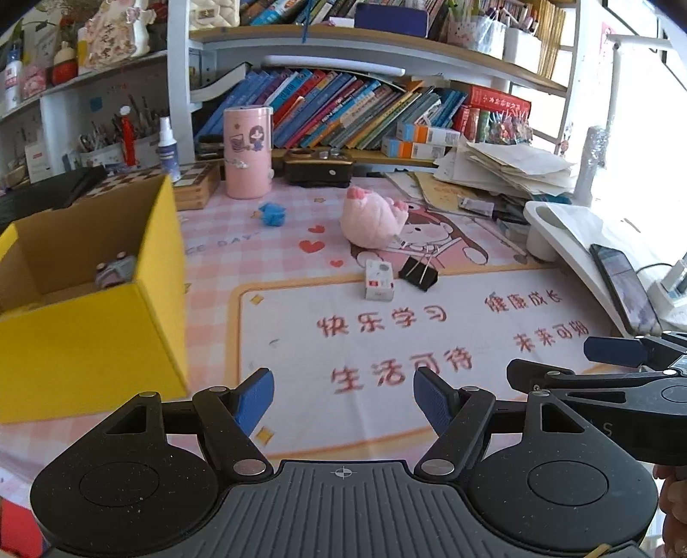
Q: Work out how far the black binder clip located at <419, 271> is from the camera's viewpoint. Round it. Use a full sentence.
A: Seen from the camera, the black binder clip located at <419, 271> lies at a depth of 0.37 m.
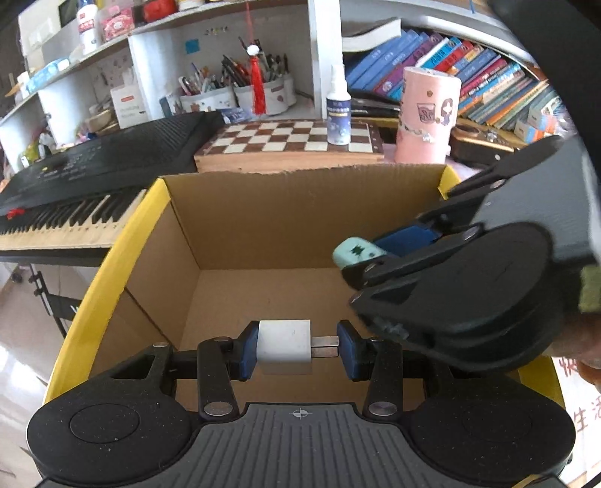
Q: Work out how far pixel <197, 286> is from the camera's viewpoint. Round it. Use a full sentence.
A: Seen from the camera, pixel <197, 286> lies at a depth of 0.27 m.
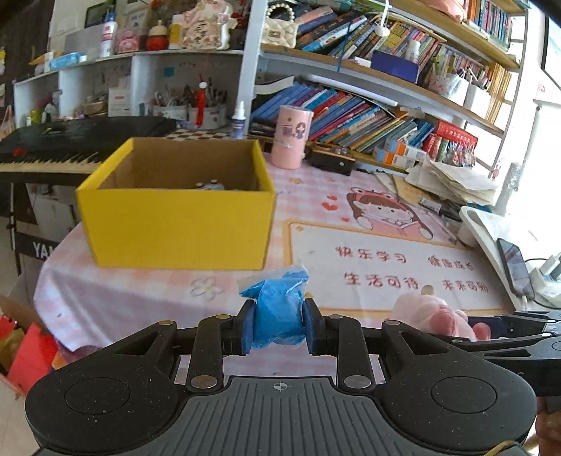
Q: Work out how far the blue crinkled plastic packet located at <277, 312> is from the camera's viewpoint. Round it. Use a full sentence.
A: Seen from the camera, the blue crinkled plastic packet located at <277, 312> lies at a depth of 0.12 m.
